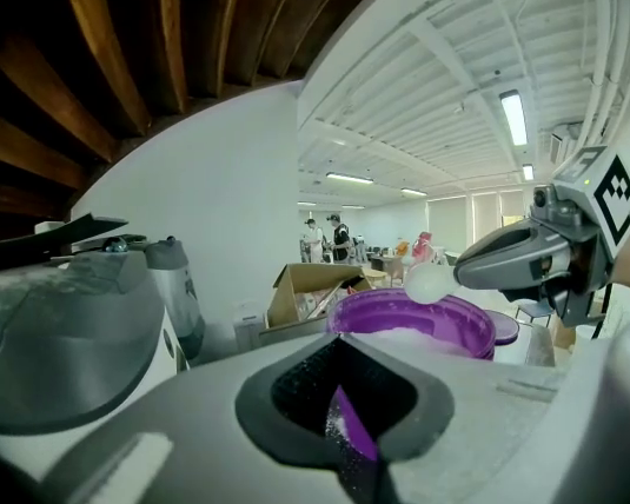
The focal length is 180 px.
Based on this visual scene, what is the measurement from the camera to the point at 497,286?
0.346 feet

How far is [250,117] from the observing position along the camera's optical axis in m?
1.102

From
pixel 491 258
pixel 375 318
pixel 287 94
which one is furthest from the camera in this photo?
pixel 287 94

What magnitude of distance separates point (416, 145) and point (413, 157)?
0.538 meters

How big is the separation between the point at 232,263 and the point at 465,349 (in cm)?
130.0

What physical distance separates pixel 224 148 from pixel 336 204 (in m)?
4.193

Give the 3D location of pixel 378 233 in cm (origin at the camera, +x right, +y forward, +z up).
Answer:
(189.1, 506.1, 54.4)

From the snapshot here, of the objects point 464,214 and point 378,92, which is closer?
point 378,92

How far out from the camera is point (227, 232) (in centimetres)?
116.9

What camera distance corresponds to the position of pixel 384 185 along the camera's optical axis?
4.328 meters

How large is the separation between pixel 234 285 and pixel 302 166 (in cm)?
307.5

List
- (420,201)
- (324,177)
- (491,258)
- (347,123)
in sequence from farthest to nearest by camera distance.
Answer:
(420,201) → (324,177) → (347,123) → (491,258)

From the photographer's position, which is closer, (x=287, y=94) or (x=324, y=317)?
(x=324, y=317)

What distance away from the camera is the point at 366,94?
4.749 ft

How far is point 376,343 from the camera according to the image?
0.308 feet

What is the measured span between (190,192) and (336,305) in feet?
4.083

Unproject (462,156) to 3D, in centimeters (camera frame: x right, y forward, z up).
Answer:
(271.7, 240.7, 181.3)

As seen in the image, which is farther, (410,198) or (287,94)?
(410,198)

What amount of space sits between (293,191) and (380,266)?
11.210 ft

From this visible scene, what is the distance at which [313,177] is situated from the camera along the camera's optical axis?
3.861 metres

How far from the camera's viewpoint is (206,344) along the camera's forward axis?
1093mm

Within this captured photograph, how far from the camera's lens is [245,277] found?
49.90 inches

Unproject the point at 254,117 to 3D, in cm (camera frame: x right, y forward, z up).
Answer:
(-47.5, 112.0, 100.2)
